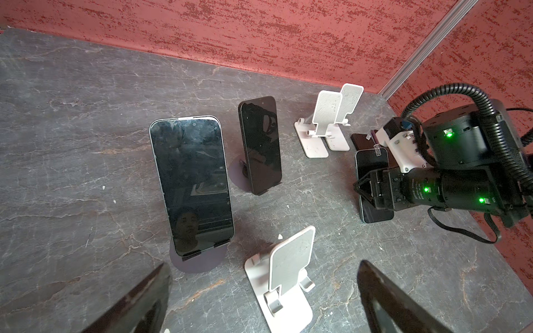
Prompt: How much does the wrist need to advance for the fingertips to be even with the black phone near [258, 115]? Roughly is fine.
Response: Roughly 23 cm ahead of the tips.

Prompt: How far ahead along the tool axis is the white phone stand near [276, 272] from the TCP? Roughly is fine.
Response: Looks like 7 cm.

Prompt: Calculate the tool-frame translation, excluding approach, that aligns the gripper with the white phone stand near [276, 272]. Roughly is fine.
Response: To line the gripper up with the white phone stand near [276, 272] in its own frame, it should move 1 cm right and 10 cm down.

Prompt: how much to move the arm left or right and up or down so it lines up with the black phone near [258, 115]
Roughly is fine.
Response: 1 cm left and 2 cm up, then it's aligned.

